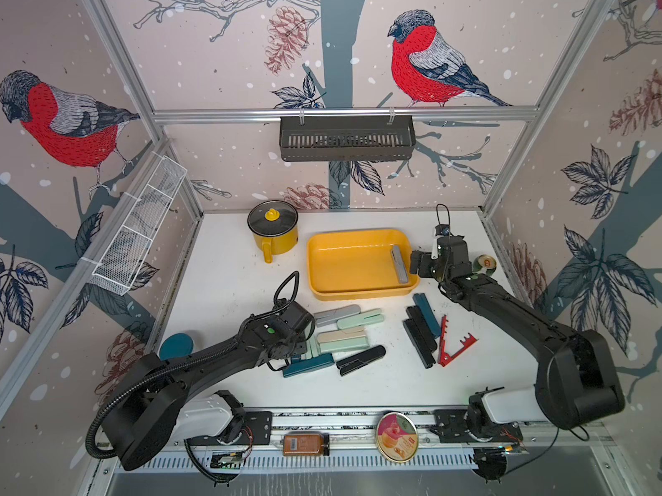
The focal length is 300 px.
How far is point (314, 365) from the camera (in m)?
0.820
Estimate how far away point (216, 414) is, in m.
0.596
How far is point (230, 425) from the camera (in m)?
0.645
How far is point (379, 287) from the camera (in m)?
0.975
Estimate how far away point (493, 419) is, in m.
0.624
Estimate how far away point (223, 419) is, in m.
0.615
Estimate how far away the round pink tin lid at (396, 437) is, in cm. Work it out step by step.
Edges: (375, 437), (417, 437)
Actual span ≈ 9.7 cm
Apparent span = 417 - 375 = 42 px
Depth = focal length × actual span / apparent span = 300 × 9.7 / 42 = 69.3 cm
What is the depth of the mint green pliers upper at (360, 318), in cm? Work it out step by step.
Edges: (336, 323), (383, 313)
Actual span ≈ 14.8 cm
Apparent span = √((383 - 336)² + (323 - 313)²) = 48 px
Depth = focal length × actual span / apparent span = 300 × 14.8 / 48 = 92.5 cm
